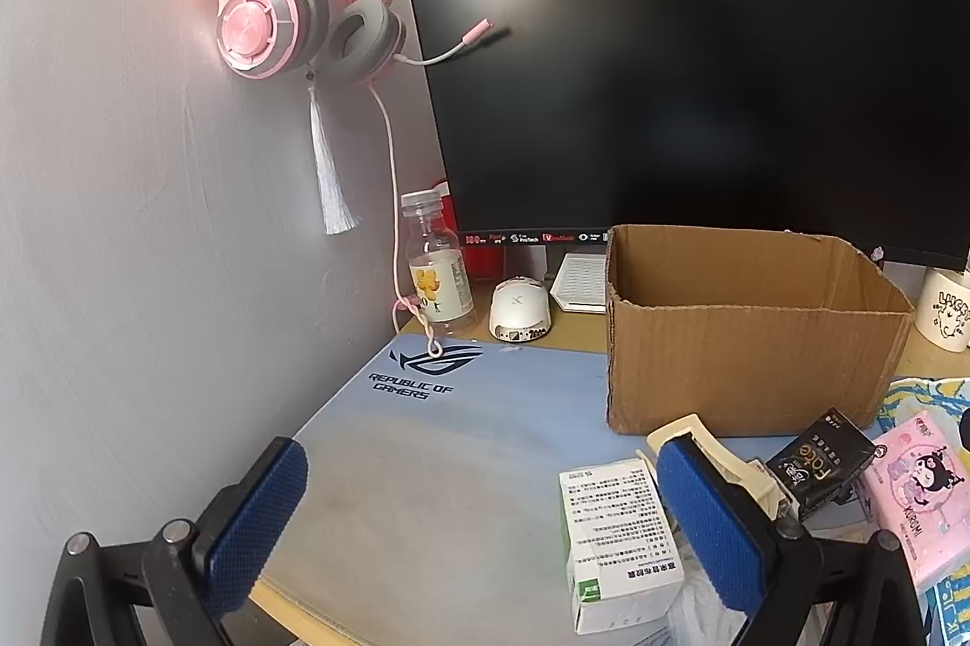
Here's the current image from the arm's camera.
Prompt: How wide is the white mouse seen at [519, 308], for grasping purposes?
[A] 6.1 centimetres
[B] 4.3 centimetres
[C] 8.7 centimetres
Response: [A]

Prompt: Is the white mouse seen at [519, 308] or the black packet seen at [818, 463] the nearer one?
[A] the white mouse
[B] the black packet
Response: [B]

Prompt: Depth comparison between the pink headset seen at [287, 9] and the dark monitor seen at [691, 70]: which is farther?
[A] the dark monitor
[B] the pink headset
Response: [A]

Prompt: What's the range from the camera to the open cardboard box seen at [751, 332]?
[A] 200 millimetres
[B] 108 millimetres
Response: [A]

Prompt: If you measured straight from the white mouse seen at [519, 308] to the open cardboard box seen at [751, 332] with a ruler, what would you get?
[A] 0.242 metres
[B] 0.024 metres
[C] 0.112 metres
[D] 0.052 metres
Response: [A]

